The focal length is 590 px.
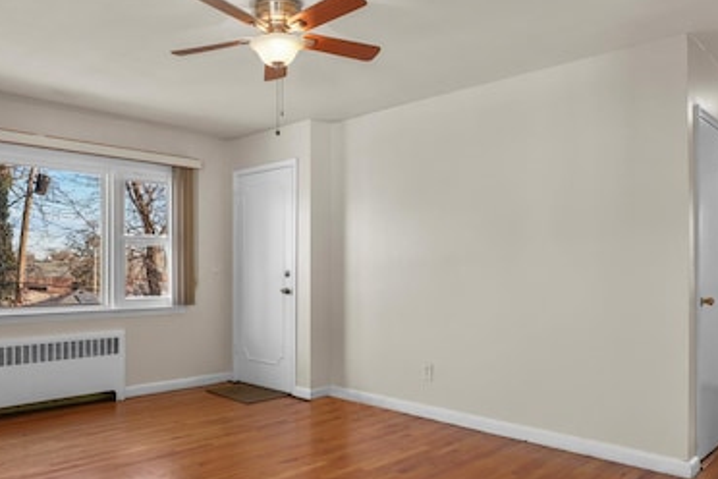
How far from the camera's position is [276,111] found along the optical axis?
5001 mm

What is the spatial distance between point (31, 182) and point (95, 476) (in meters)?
2.63

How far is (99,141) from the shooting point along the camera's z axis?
4.97 meters

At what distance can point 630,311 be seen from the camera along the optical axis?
148 inches

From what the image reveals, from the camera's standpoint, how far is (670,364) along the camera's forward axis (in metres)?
3.58

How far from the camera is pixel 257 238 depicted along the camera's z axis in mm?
5736

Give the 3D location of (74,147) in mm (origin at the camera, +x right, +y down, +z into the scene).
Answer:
(-2379, -763, 4704)

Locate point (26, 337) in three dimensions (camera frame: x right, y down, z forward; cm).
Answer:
(-266, 78, 441)

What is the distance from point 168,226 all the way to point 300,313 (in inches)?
61.2

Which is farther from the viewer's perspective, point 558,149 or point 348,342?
point 348,342

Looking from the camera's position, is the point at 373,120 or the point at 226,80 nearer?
the point at 226,80

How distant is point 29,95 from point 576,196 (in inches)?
160

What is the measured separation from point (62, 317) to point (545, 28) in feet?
13.6

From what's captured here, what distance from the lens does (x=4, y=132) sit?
4.28 meters

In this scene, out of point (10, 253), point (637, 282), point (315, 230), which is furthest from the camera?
point (315, 230)

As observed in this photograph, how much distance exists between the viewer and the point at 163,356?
5.38 m

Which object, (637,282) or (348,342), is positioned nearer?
(637,282)

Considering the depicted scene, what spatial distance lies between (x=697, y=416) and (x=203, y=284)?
4176 millimetres

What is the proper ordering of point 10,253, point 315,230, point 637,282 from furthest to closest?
point 315,230 → point 10,253 → point 637,282

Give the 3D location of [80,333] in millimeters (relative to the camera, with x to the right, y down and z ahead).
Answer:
(-2377, 797, 4749)

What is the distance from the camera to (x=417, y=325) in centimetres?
478

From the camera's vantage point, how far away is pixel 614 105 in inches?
151

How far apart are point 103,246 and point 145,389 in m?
1.37
